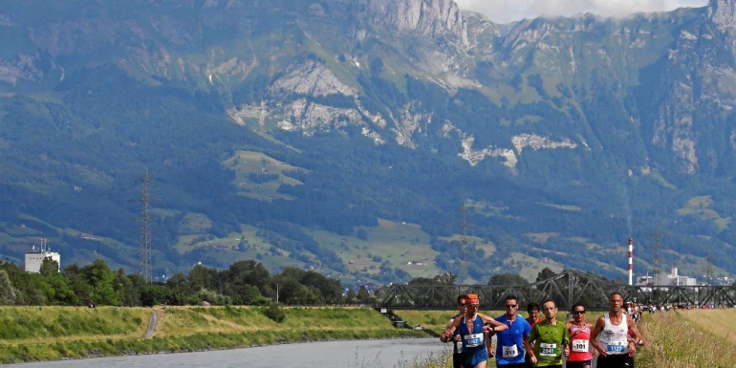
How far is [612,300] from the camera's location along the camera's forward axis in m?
47.6

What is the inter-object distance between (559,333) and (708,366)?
12.3m

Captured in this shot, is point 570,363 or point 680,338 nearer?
point 570,363

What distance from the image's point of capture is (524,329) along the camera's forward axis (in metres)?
48.1

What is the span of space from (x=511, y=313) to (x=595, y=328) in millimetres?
3067

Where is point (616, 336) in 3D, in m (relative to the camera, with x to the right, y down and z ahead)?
(7.98, 4.90, 48.19)

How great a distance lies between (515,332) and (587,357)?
2.40m

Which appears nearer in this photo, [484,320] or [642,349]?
[484,320]

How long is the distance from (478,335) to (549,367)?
7.96ft

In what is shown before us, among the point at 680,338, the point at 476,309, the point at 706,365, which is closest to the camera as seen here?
the point at 476,309

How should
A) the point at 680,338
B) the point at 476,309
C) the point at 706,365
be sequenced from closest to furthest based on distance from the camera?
the point at 476,309, the point at 706,365, the point at 680,338

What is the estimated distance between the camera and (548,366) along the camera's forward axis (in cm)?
4697

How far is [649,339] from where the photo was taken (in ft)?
230

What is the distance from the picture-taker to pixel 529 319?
50.6 meters

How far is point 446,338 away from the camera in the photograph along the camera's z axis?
4662cm

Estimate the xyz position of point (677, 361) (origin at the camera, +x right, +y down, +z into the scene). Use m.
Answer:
(11.01, 6.33, 53.53)

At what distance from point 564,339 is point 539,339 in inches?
30.8

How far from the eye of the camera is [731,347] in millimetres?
74250

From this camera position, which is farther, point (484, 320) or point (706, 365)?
point (706, 365)

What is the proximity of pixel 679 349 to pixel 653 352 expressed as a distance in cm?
174

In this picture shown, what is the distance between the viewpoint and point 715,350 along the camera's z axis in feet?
216

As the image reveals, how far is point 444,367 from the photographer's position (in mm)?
64750

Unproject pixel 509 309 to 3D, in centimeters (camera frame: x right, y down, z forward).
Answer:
(449, 396, 4756)
